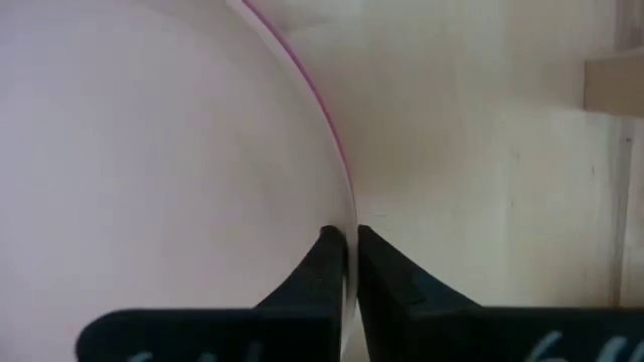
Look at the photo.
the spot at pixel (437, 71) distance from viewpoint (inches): 5
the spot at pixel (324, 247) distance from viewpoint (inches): 3
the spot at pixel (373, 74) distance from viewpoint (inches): 5
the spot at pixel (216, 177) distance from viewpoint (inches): 5
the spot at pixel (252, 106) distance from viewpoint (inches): 5
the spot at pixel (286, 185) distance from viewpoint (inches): 5
